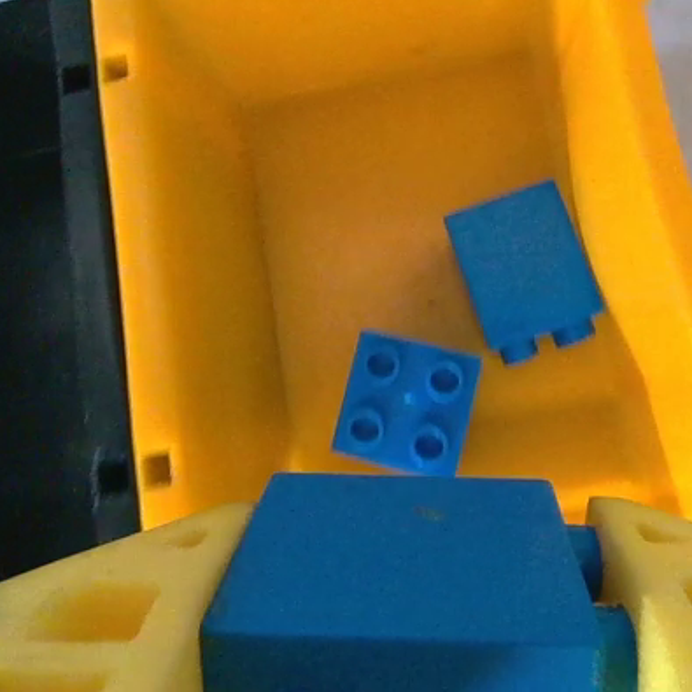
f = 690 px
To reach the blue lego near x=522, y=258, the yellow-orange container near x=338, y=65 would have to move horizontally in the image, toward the right.
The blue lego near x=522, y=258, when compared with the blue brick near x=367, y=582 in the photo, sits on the right.
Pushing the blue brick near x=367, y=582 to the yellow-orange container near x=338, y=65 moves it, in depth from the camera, farther
